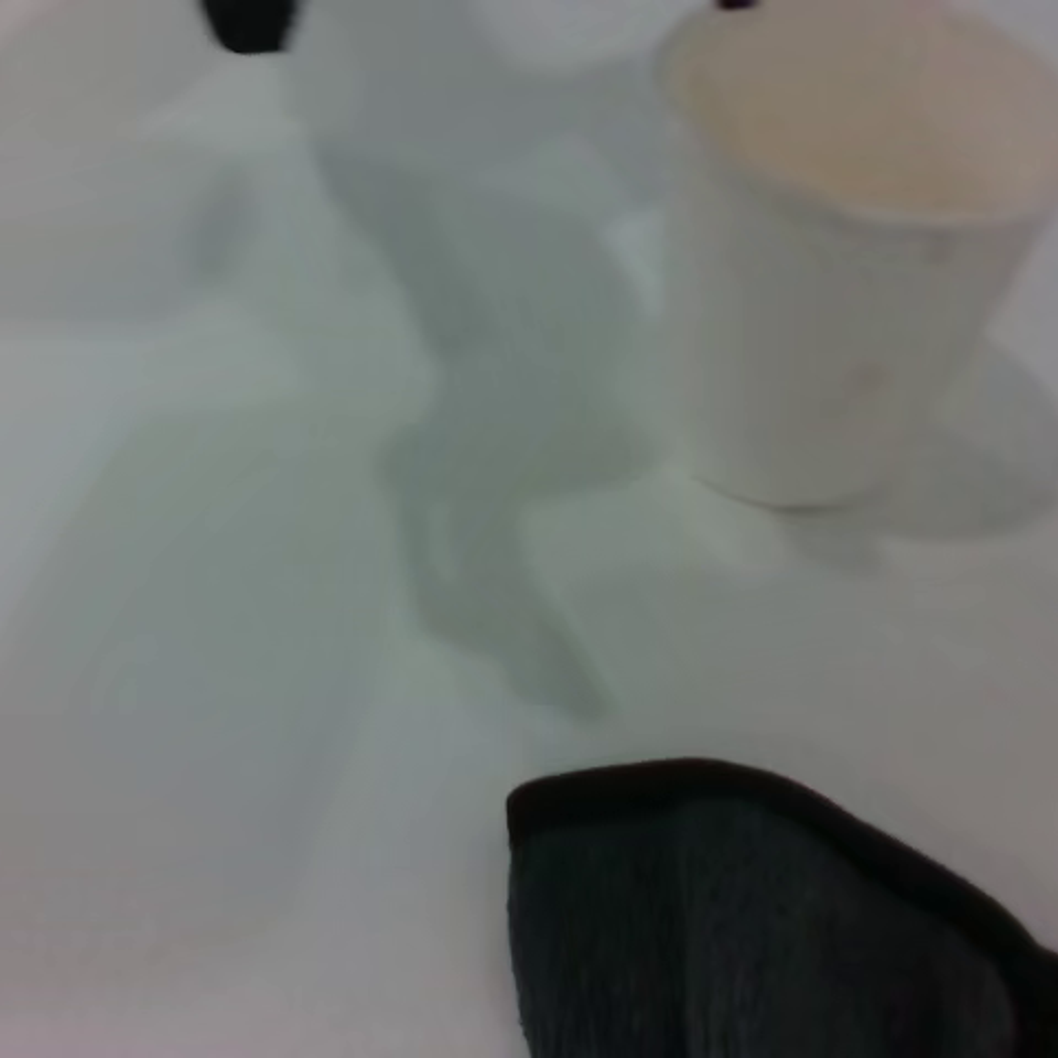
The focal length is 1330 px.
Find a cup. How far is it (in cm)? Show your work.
Location: (860, 265)
Edge pixels: (667, 256), (1030, 247)
Span in the image = sqrt((1030 - 667)^2 + (256 - 247)^2) = 363 px
Actual span ≈ 6.3 cm
Distance = focal length * actual span / span in the image = 1330 * 6.3 / 363 = 23.1 cm
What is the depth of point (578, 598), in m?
0.271
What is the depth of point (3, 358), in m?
0.313
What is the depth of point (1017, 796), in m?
0.243
